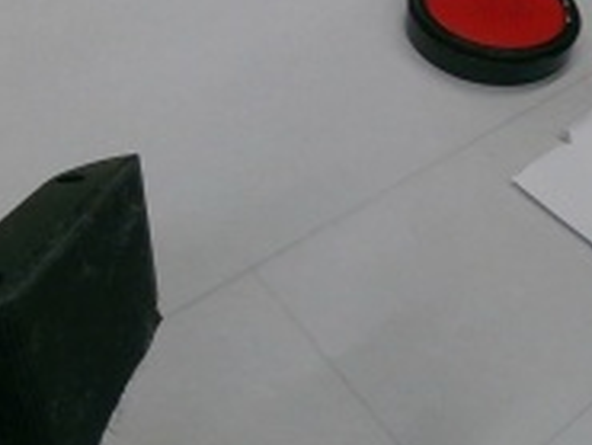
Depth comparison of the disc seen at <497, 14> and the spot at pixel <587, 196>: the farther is the disc seen at <497, 14>.
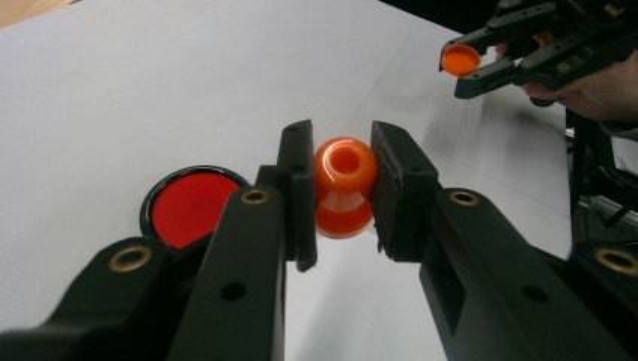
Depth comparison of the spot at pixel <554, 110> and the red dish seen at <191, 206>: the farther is the spot at pixel <554, 110>.
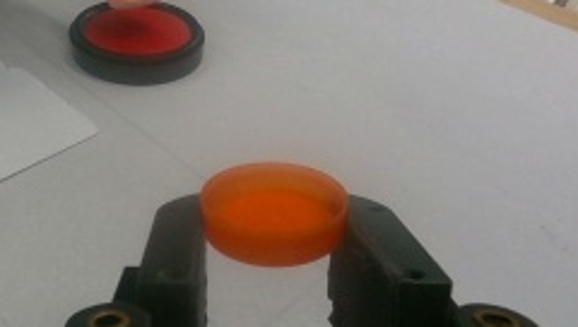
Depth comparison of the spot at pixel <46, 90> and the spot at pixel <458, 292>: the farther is the spot at pixel <46, 90>.
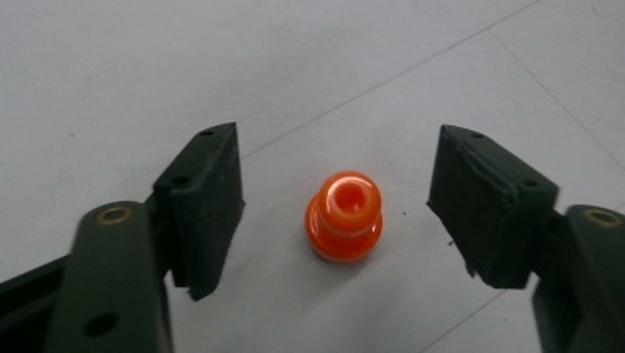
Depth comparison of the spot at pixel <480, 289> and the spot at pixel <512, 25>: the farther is the spot at pixel <512, 25>.
